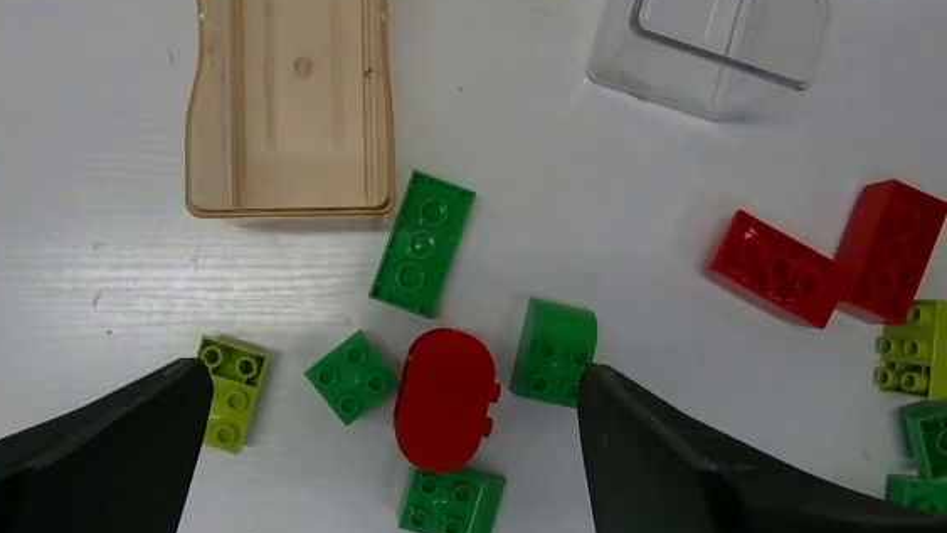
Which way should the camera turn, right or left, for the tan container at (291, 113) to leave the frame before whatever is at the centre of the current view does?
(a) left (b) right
b
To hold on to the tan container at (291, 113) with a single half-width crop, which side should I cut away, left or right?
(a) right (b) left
a
